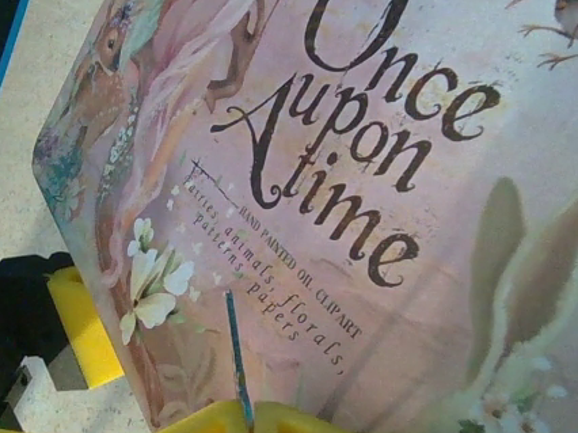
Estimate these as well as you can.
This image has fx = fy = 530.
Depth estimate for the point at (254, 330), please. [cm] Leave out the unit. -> 11.1
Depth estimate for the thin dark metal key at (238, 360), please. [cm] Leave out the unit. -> 11.0
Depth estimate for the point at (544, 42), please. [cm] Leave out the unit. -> 8.7
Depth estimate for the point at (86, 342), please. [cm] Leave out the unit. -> 21.7
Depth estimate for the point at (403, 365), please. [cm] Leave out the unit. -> 8.8
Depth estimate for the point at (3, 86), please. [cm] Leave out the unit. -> 59.5
